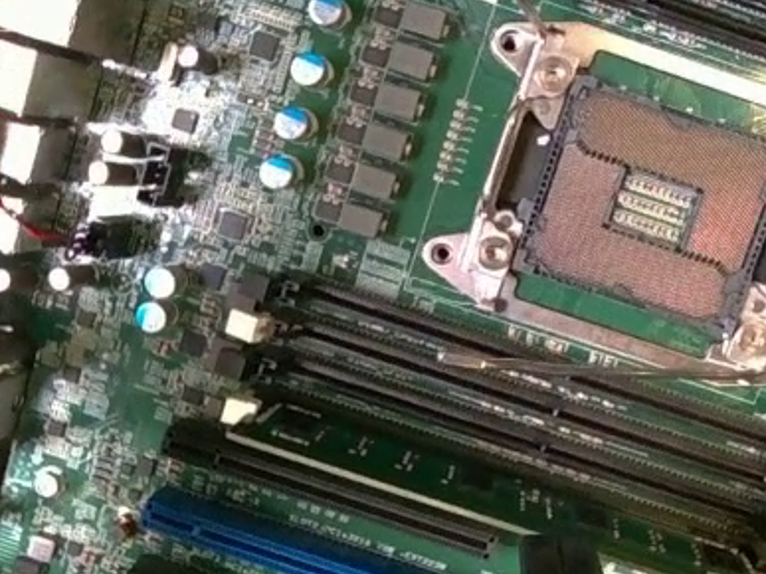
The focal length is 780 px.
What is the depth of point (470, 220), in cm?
20.1
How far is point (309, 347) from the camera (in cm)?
20.4
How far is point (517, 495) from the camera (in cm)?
19.1
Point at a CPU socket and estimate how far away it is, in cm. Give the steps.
Position in the image: (705, 226)
Opposite edges: (606, 355), (704, 62)
Apparent span = √((704 - 606)² + (355 - 62)²) = 309 px
Physical span ≈ 7.9 cm
Distance from the camera = focal length · physical span / apparent span = 780 · 7.9 / 309 = 19.9 cm
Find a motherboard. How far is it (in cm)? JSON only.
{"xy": [713, 270], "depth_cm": 19.9}
